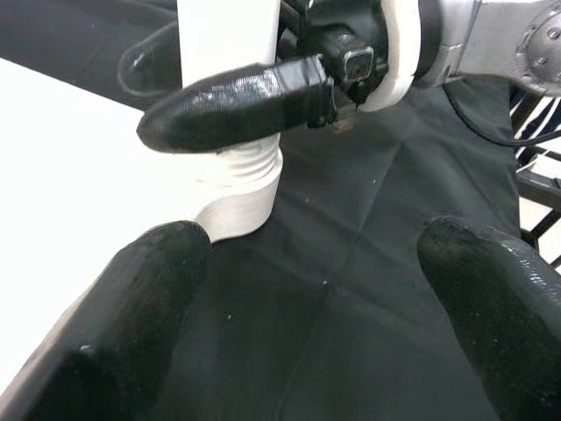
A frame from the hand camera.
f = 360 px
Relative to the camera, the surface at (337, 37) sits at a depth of 12.8 cm.
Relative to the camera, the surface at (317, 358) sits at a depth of 16.9 cm.
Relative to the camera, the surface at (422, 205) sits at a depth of 24.1 cm.
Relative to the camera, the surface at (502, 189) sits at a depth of 26.0 cm.
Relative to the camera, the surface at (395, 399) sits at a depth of 16.1 cm.
